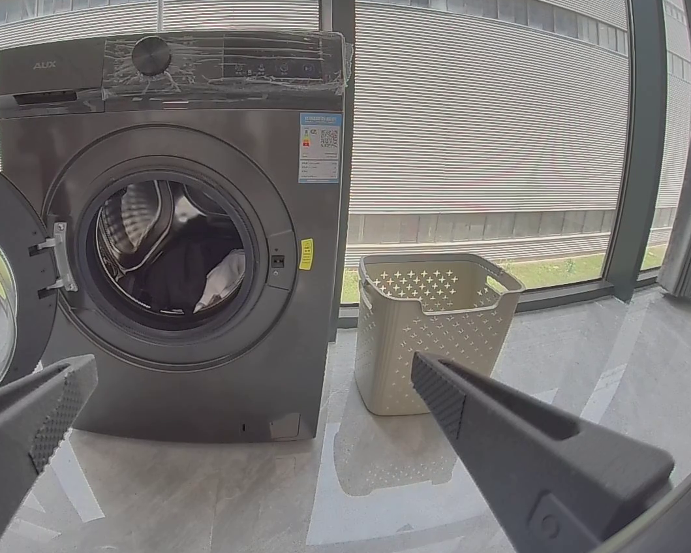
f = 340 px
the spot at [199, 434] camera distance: 70.3 cm
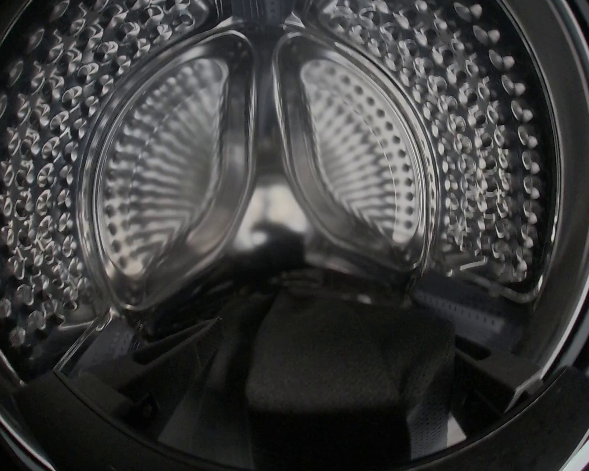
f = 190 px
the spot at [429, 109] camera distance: 15.5 cm
